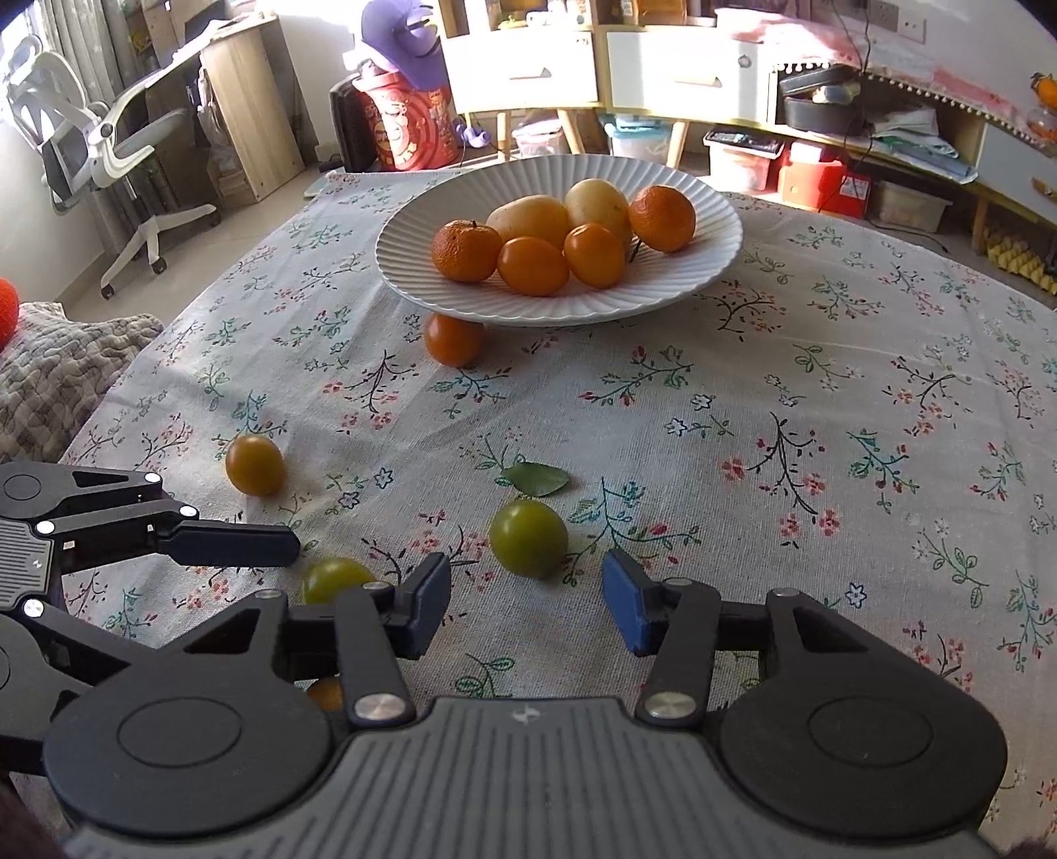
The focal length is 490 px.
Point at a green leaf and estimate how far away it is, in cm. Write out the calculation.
Location: (537, 476)
Edges: (500, 473), (566, 486)
Apparent span = sqrt((566 - 500)^2 + (486 - 473)^2) = 67 px
Physical span ≈ 2.8 cm
Distance from the camera = focal length * physical span / apparent span = 490 * 2.8 / 67 = 20.5 cm
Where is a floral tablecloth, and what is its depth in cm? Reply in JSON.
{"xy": [825, 369], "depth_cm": 21.4}
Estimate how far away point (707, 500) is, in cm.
17.7
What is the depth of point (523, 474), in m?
0.20
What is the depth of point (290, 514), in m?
0.20
